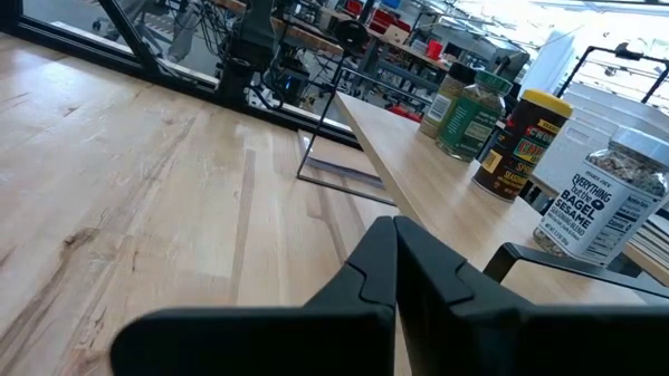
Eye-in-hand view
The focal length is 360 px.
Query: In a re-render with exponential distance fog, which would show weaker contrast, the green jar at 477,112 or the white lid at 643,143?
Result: The green jar.
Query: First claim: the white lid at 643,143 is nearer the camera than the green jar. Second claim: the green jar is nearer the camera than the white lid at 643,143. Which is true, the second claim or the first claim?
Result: The first claim.
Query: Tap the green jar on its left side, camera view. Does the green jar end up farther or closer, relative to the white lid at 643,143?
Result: Closer.
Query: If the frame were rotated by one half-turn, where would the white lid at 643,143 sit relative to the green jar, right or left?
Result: Left.
